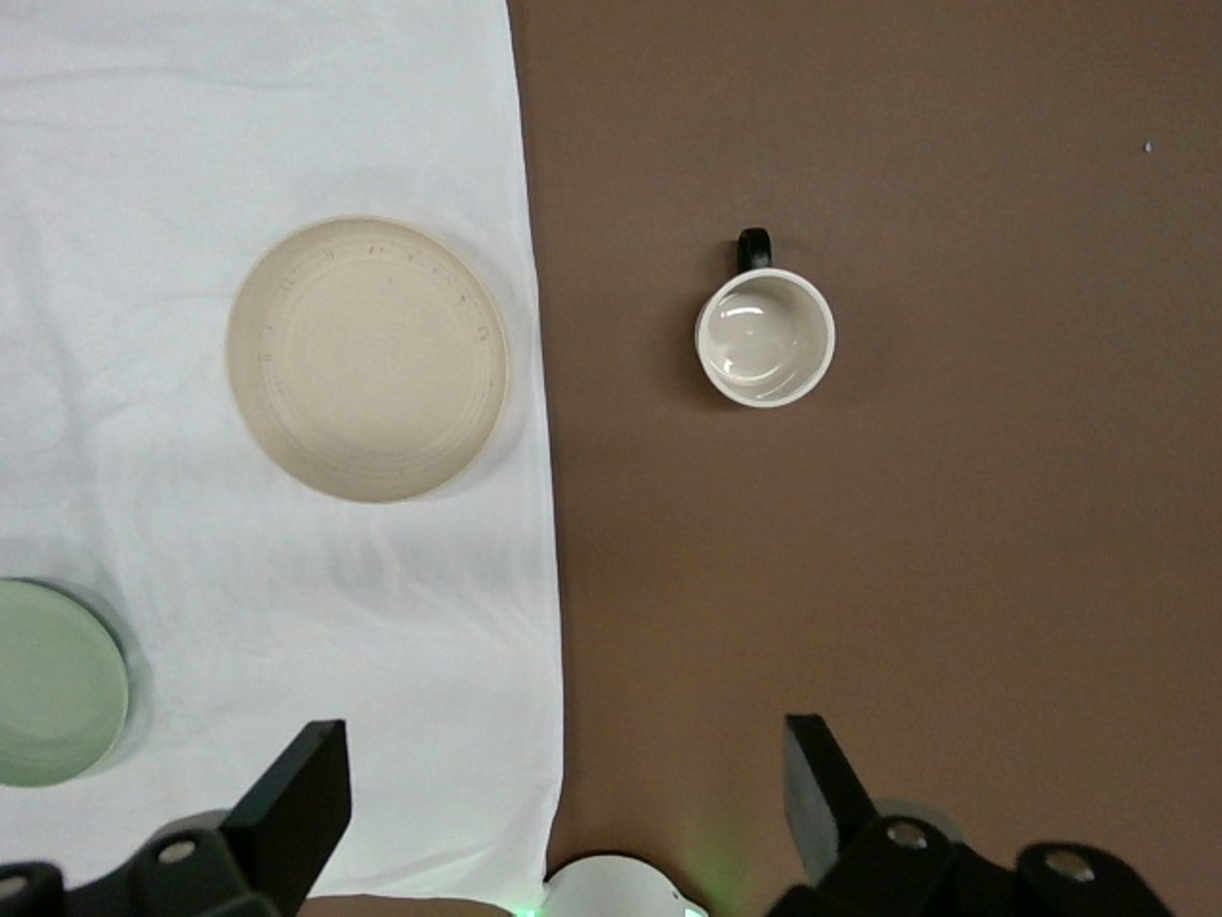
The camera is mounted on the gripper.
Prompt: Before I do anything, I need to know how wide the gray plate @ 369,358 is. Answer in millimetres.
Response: Approx. 224 mm.

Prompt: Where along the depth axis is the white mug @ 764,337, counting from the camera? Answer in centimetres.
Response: Approx. 59 cm.

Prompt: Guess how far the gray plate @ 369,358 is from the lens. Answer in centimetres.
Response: Approx. 59 cm.

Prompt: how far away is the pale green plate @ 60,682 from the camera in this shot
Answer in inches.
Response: Approx. 26 in.

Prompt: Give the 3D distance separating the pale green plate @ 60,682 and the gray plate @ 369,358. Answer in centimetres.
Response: Approx. 42 cm.

